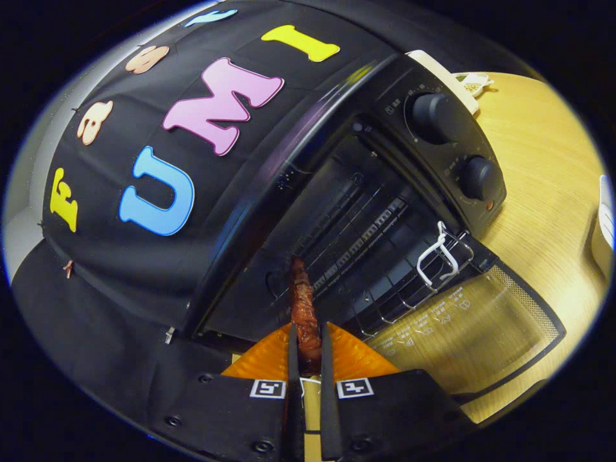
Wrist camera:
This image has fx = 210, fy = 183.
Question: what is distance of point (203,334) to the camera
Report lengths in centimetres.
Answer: 17.7 centimetres, roughly.

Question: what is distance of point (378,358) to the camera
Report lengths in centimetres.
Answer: 7.7 centimetres, roughly.

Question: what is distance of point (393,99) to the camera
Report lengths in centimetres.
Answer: 8.7 centimetres, roughly.

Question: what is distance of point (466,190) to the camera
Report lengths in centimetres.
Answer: 12.2 centimetres, roughly.

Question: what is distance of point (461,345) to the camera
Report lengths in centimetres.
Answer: 12.3 centimetres, roughly.

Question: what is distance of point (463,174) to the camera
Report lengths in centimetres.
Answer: 11.6 centimetres, roughly.

